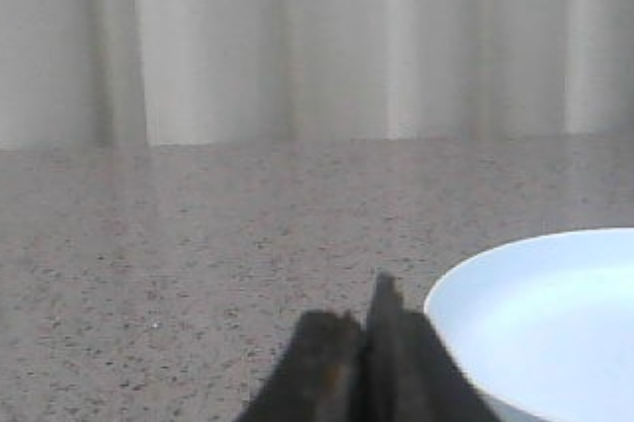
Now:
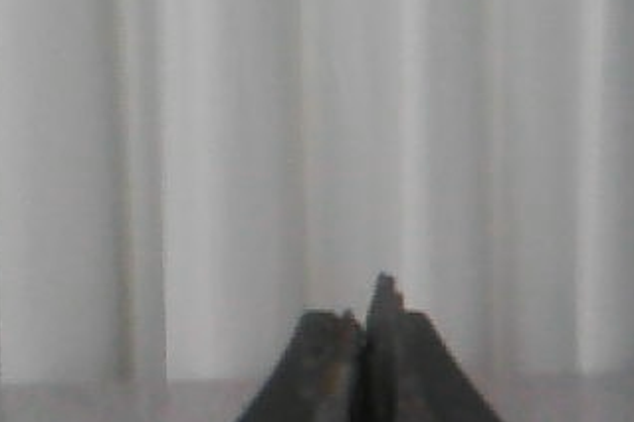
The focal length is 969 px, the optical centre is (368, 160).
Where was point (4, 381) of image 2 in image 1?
out of view
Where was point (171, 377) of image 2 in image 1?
[153, 143]
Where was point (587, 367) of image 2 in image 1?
[575, 129]
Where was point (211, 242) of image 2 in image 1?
[187, 3]
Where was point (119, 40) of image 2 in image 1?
out of view
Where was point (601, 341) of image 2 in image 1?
[589, 102]
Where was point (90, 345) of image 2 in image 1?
[68, 111]
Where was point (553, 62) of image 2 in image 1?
out of view
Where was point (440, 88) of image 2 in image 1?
out of view
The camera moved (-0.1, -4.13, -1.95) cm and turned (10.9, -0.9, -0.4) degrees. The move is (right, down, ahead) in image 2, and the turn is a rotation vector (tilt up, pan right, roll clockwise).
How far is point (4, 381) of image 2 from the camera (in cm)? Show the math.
Same point in image 1: out of view, so can't triangulate
Depth by eye ≈ 74.3 cm
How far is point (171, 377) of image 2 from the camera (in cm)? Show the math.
Same point in image 1: (153, 143)
Lens distortion: small
Corrected for the turn = (153, 143) rotated by (-10.9, 0.9, 0.4) degrees = (165, 327)
Parallax in y = 327 - 377 = -50 px
Pixels from centre = 327 - 160 = 167 px
Depth = (focal length × move down - pixels from centre × move ahead) / parallax = (969 × (-4.13) - 167 × (-1.95)) / (-50) = (-4001.97 - (-325.65)) / (-50) = -3676.32 / (-50) = 73.5 cm
